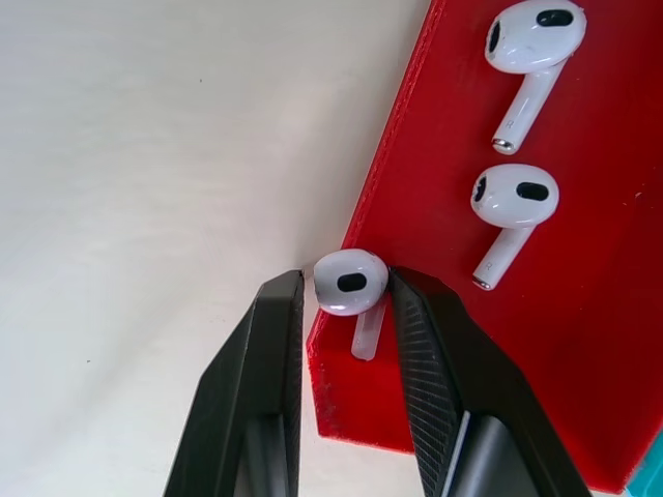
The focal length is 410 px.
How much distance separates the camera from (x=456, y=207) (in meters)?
0.105

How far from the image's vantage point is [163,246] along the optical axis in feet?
0.350

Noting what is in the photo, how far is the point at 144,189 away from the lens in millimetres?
102

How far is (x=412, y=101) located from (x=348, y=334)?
0.061 meters

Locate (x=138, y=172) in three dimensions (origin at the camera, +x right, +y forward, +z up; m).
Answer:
(-0.047, 0.101, 0.019)

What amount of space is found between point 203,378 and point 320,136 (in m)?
0.063

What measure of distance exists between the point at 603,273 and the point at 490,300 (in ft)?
0.099

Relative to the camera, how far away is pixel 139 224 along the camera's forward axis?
10.5 cm

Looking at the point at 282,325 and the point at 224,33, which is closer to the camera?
the point at 282,325

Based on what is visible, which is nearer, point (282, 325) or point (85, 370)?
point (282, 325)

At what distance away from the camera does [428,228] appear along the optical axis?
107 mm

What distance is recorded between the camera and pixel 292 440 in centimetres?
6.4

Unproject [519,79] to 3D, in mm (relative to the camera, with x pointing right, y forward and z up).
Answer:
(46, 96, 40)

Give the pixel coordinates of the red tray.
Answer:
[581, 341]

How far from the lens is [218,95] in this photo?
0.097 metres

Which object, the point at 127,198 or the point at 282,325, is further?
the point at 127,198

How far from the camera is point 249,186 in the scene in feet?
0.339

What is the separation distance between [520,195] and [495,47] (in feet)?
0.106
